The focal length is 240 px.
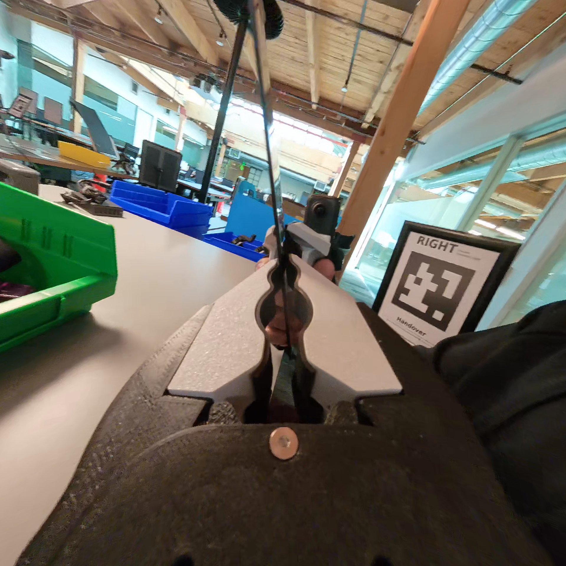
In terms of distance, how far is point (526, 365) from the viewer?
0.283 m

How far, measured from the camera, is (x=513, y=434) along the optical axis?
238 mm

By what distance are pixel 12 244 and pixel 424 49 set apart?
6.640ft

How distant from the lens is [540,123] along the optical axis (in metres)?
2.042

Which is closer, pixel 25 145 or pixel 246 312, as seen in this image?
pixel 246 312

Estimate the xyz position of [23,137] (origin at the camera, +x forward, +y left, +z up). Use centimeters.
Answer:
(376.2, 410.8, 230.0)

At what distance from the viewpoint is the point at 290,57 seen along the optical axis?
14.166 feet

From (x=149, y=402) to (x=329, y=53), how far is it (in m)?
5.489

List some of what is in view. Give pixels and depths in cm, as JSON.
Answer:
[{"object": "grey table", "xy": [153, 275], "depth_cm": 39.9}]

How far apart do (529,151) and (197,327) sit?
379.2 cm

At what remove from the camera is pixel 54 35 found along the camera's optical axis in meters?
4.937

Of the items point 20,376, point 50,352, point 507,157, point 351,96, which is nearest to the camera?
point 20,376

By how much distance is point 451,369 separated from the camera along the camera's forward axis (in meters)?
0.361

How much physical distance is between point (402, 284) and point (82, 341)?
0.654 meters

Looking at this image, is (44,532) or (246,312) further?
(246,312)

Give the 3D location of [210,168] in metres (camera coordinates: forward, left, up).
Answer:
(1.526, 0.465, 0.736)

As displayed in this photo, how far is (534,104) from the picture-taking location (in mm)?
2197

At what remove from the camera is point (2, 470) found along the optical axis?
133 mm
